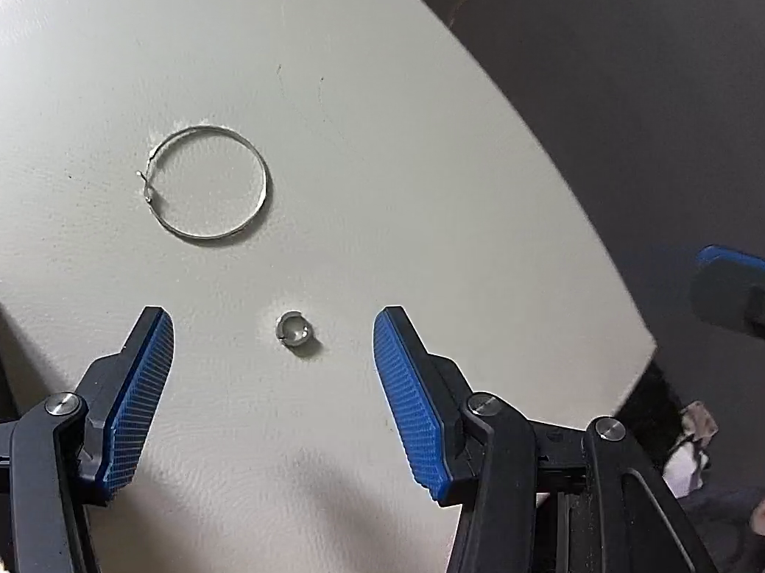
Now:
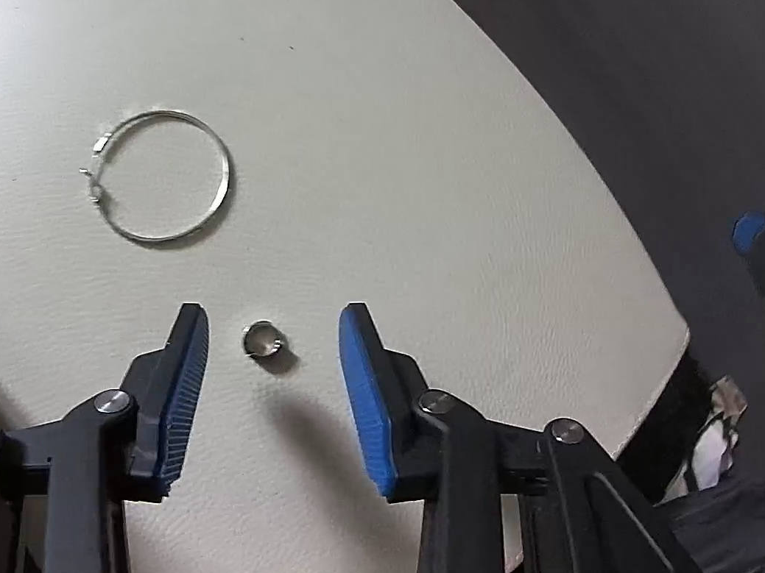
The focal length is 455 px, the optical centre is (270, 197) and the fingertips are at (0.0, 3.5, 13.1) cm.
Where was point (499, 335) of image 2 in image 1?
[495, 335]
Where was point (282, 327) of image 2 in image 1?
[309, 317]
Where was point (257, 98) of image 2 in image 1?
[292, 120]
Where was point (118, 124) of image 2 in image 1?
[168, 135]
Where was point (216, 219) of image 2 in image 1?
[255, 223]
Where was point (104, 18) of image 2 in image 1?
[151, 37]
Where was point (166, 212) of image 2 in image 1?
[212, 215]
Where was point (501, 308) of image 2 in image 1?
[497, 313]
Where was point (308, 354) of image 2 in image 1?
[331, 342]
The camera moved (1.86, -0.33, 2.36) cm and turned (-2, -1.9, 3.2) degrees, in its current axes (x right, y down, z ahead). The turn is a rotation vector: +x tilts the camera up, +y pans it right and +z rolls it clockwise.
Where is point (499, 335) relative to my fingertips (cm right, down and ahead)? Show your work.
Same point in image 1: (495, 335)
Lens distortion: noticeable, but triangulation still works here
Without the rotation = (495, 335) rotated by (2, 1.9, -3.2) degrees = (519, 307)
Parallax in y = 307 - 335 = -28 px
Pixels from centre = 307 - 197 = 110 px
Depth = (focal length · move down - pixels from centre · move ahead) / parallax = (455 · (-0.33) - 110 · 2.36) / (-28) = (-150.15 - 259.6) / (-28) = -409.75 / (-28) = 14.6 cm
Right of the camera ≈ 8.4 cm
Down from the camera ≈ 5.0 cm
Offset = (right, down, depth) - fingertips = (8.4, 5.0, 14.6) - (0.0, 3.5, 13.1) = (8.4, 1.5, 1.5) cm
If I closed now, would that point be between the fingertips? no
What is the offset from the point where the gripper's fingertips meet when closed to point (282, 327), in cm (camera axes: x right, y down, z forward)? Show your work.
Same point in image 1: (309, 317)
Lens distortion: small
Without the rotation = (309, 317) rotated by (2, 1.9, -3.2) degrees = (330, 298)
Parallax in x = 330 - 282 = 48 px
Pixels from centre = 330 - 270 = 60 px
Depth = (focal length · move right - pixels from centre · move ahead) / parallax = (455 · 1.86 - 60 · 2.36) / 48 = (846.3 - 141.6) / 48 = 704.7 / 48 = 14.7 cm
Right of the camera = (x - centre x) · depth / focal length = (282 - 270) · 14.7 / 455 = 0.4 cm
Down from the camera = (y - centre y) · depth / focal length = (327 - 197) · 14.7 / 455 = 4.2 cm
Offset = (right, down, depth) - fingertips = (0.4, 4.2, 14.7) - (0.0, 3.5, 13.1) = (0.4, 0.7, 1.6) cm
If I closed now, would that point be between the fingertips? maybe
